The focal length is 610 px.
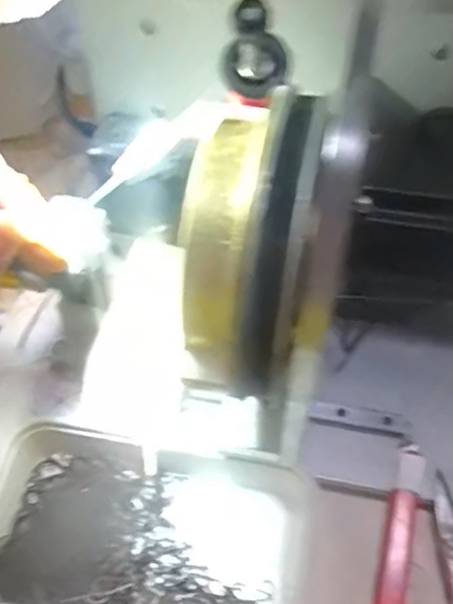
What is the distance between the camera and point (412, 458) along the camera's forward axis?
12.59 inches

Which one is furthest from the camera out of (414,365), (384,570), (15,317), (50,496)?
(15,317)

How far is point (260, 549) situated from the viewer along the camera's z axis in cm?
31.5

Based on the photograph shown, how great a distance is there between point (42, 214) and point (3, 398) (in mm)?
164

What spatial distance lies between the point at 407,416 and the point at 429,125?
0.16 metres

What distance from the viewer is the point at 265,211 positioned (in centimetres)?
18.6

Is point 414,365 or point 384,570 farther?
point 414,365

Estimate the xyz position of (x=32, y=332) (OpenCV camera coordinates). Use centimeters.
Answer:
(-13.1, 2.1, 41.0)

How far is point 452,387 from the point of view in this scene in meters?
0.36

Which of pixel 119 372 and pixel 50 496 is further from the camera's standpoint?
pixel 119 372

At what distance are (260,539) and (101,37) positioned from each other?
29.3cm

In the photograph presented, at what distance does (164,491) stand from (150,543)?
0.097ft

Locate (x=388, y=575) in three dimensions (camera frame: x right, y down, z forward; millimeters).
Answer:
(81, 136, 299)

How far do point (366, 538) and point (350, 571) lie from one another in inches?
0.74

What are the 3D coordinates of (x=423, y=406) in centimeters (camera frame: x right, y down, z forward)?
(11.4, 6.1, 35.6)

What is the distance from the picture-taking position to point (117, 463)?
1.137ft

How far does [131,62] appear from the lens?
0.39 m

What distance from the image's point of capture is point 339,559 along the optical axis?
311 millimetres

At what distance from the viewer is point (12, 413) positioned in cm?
36.0

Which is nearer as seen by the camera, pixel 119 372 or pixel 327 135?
pixel 327 135

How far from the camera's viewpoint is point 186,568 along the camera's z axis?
0.31m

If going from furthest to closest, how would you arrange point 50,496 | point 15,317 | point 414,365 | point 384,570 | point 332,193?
point 15,317 > point 414,365 > point 50,496 > point 384,570 > point 332,193

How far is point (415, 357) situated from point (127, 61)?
0.823ft
